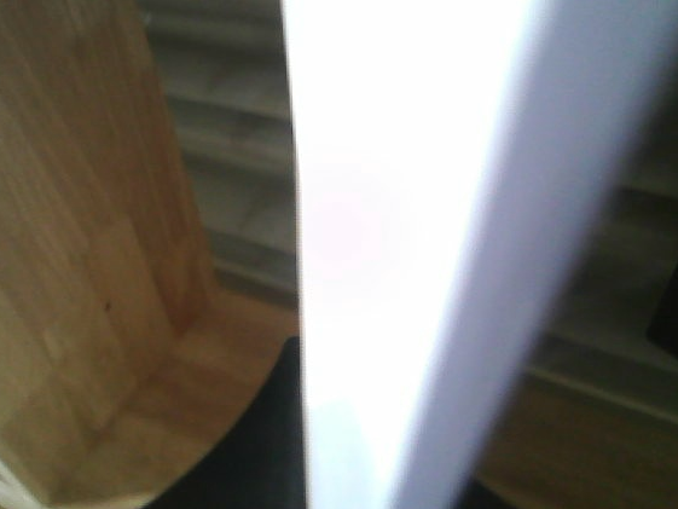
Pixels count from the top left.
Prompt: From where this photo was taken, how far away is the paper near x=383, y=202, in cm? Just the number.
Response: 4.3

Prompt: Range to the surface at x=198, y=264, in cm? Just the number.
Response: 74.2

Prompt: Taking the surface at x=625, y=86 as the reference, how far behind it is the surface at x=91, y=150 in depth, in cm? Just the number.
Response: 47.3

Prompt: For this image, determine the depth of the surface at x=190, y=452. (in cm) Just the number.
Response: 60.8

Prompt: If you measured straight from the surface at x=91, y=150 to the surface at x=190, y=452 with a ruler, what would you get, in cm? Just the number.
Response: 31.2

Prompt: The surface at x=139, y=414 — depth, in cm? Just the number.
Response: 64.5

Prompt: Does the surface at x=465, y=507 appear deeper in the image than the surface at x=535, y=41?
Response: Yes.

